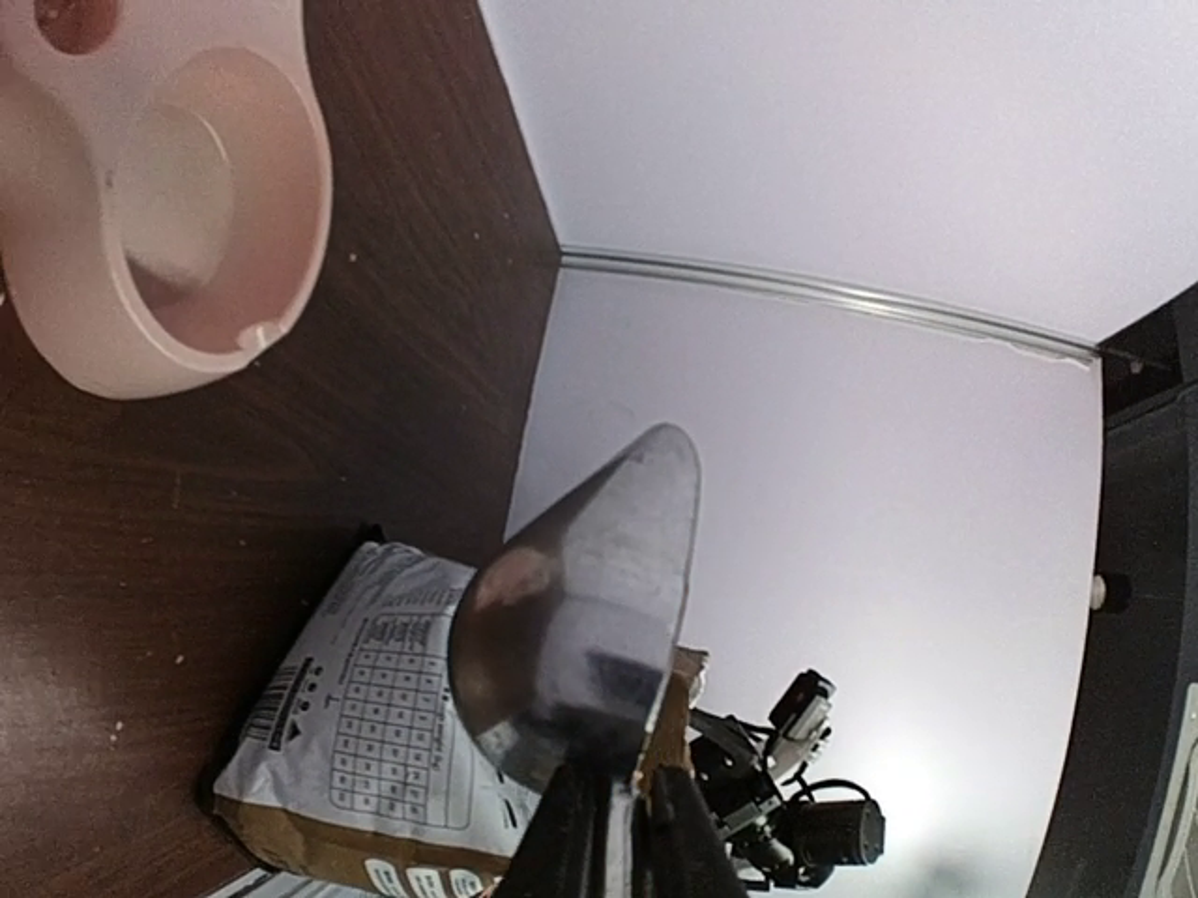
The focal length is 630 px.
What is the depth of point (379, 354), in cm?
43.8
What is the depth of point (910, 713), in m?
0.83
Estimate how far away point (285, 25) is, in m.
0.19
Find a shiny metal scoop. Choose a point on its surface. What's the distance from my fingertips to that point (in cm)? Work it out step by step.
Where the fingertips would meet: pixel (623, 793), depth: about 9.3 cm
Shiny metal scoop: pixel (564, 635), depth: about 9.3 cm
Ahead = object depth - fingertip depth = 9.3 - 9.3 = 0.0 cm
Right of the fingertips: about -0.9 cm
Down from the fingertips: about -2.8 cm
Total distance = sqrt(ahead^2 + right^2 + down^2) = sqrt(0.0^2 + (-0.9)^2 + (-2.8)^2) = 2.9 cm
